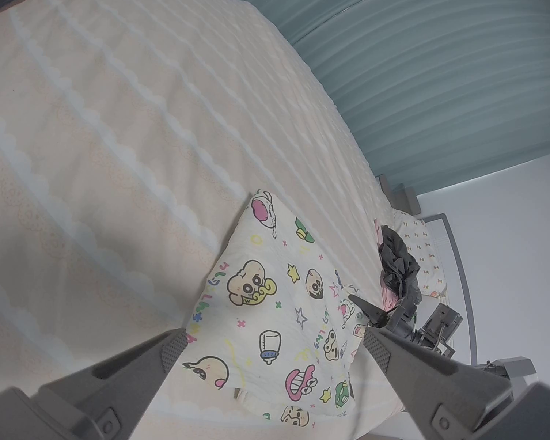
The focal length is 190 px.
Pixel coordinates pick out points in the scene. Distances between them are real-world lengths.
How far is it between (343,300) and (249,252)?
20.0 centimetres

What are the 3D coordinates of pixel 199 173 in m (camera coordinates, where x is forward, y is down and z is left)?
(0.204, -0.053, 0.084)

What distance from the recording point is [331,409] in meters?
0.177

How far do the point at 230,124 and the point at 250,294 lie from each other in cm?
24.3

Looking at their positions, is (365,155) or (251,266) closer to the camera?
(251,266)

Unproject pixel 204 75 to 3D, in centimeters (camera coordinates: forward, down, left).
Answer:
(25.8, -23.7, 11.4)

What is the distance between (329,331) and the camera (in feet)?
0.724

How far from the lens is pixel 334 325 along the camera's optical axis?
0.240 metres

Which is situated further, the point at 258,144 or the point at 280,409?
the point at 258,144

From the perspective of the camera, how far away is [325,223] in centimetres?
40.6

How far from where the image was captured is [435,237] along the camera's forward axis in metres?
1.260

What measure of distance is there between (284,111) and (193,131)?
29.3 centimetres

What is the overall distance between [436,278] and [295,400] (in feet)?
4.467

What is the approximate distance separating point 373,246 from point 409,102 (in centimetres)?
115.2

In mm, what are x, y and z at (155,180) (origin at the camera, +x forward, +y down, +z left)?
(162, -40, 113)

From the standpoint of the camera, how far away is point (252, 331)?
0.494ft

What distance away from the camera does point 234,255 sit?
17.8 cm

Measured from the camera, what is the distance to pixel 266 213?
0.223m

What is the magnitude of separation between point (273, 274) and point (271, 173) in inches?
7.12

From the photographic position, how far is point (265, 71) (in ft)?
1.430

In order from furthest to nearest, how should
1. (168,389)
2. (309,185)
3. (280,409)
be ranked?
(309,185) > (280,409) > (168,389)

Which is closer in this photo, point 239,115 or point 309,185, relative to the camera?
point 239,115

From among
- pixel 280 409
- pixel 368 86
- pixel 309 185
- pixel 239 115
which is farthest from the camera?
pixel 368 86
